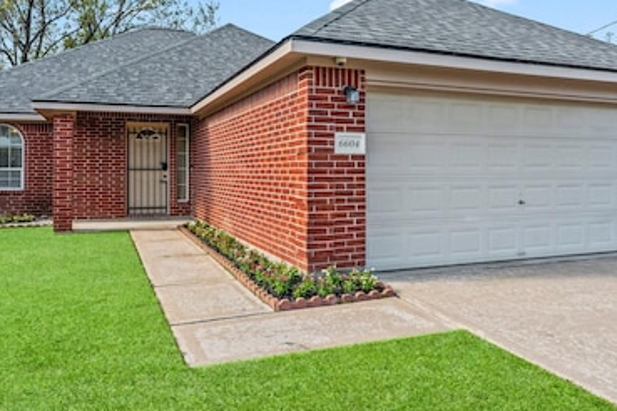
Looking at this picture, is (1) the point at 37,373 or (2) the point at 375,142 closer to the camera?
(1) the point at 37,373

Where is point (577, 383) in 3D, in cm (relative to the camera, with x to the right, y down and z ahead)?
(162, 107, 335)

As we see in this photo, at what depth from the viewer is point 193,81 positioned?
39.4 feet

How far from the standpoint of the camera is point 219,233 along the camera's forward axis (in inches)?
355

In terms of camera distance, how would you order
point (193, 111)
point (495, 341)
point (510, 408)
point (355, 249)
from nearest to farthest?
point (510, 408) < point (495, 341) < point (355, 249) < point (193, 111)

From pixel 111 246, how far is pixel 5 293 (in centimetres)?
304

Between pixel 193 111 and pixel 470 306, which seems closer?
pixel 470 306

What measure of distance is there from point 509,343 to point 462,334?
335 mm

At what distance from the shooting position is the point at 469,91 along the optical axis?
6477mm

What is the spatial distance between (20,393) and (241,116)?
5.62m

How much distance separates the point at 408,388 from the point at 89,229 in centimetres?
875

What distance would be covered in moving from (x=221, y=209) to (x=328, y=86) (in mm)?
4412

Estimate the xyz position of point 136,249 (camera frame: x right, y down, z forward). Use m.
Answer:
(-2.74, 0.69, 8.09)

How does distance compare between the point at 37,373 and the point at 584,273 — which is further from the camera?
the point at 584,273

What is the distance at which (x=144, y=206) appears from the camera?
40.4 feet

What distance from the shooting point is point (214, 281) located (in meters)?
6.05

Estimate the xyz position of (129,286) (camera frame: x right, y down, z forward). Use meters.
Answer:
(-1.98, 0.88, 5.65)

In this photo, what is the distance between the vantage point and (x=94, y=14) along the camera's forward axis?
25553 millimetres

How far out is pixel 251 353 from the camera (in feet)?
12.5

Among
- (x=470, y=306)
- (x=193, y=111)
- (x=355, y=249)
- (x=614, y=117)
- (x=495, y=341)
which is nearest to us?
(x=495, y=341)

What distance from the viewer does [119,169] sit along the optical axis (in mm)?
11445

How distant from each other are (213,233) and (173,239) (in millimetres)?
818

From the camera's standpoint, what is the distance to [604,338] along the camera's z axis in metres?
4.19
